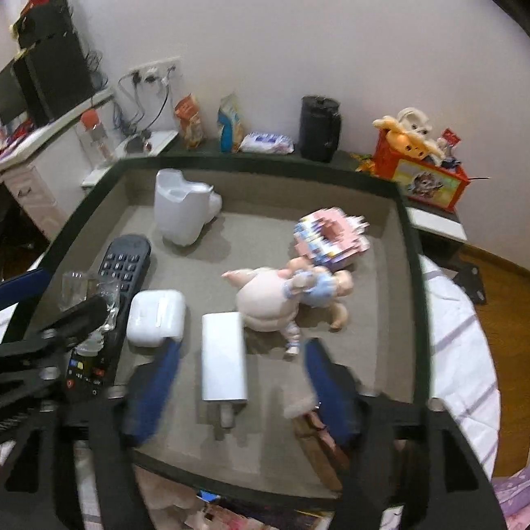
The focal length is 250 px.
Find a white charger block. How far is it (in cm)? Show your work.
Position in the image: (222, 359)
Edge pixels: (202, 370), (246, 369)
Apparent size = sqrt((246 - 202)^2 + (370 - 369)^2) = 44 px
Real size ≈ 2.3 cm
Depth = focal length * real size / apparent size = 250 * 2.3 / 44 = 13.1 cm
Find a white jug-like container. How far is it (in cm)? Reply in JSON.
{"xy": [179, 212], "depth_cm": 18.8}
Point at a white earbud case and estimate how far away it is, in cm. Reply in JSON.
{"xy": [155, 318], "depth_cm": 16.3}
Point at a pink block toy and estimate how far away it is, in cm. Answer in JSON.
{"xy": [331, 236], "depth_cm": 18.4}
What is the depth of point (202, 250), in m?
0.217
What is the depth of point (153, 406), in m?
0.075
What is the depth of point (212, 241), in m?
0.221
